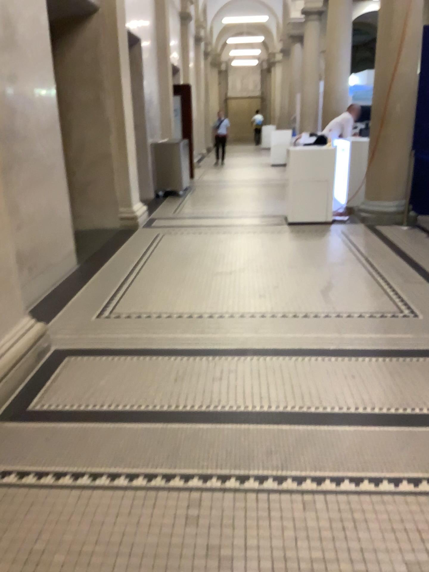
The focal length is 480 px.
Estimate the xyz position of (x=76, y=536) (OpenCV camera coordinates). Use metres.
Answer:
(-0.50, 0.93, 1.75)

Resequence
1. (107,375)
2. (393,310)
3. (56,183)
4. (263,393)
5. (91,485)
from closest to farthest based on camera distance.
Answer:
(91,485) → (263,393) → (107,375) → (393,310) → (56,183)

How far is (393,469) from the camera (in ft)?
6.62

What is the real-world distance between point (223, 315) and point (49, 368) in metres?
1.35

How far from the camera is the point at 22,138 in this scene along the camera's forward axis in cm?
374

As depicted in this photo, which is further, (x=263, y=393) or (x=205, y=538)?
(x=263, y=393)

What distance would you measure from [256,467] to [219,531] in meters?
0.35

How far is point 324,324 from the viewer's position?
3471 mm

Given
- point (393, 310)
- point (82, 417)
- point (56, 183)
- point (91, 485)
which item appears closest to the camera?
point (91, 485)

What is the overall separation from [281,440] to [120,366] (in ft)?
3.83

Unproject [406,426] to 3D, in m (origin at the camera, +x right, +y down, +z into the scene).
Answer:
(0.92, 0.70, 2.31)

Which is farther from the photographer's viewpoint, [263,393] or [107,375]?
[107,375]

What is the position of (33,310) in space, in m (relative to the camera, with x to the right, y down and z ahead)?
(-1.43, 0.25, 3.83)

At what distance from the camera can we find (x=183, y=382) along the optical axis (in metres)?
2.76

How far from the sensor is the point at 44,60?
13.6 ft

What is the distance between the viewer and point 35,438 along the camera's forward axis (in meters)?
2.29

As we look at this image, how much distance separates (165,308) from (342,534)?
238 cm

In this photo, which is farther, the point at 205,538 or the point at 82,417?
the point at 82,417

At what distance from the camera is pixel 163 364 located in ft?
9.77

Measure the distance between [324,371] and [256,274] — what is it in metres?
1.85

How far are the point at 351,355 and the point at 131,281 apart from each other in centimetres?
220

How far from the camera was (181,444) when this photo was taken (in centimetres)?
220

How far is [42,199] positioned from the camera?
415 cm
